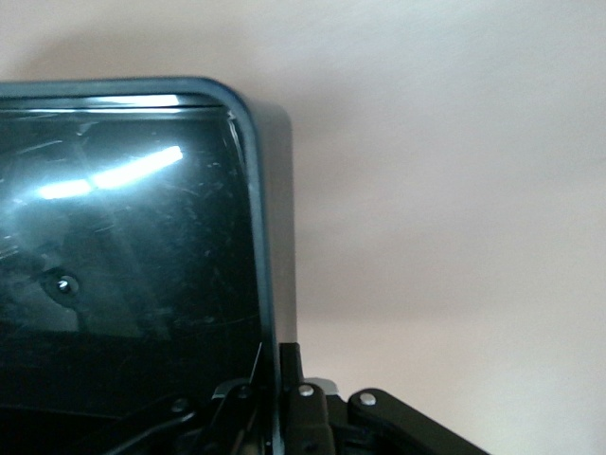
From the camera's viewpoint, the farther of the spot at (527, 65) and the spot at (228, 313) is the spot at (527, 65).
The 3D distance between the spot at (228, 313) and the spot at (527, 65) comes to 27.0 cm.
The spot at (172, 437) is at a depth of 10.3 cm.
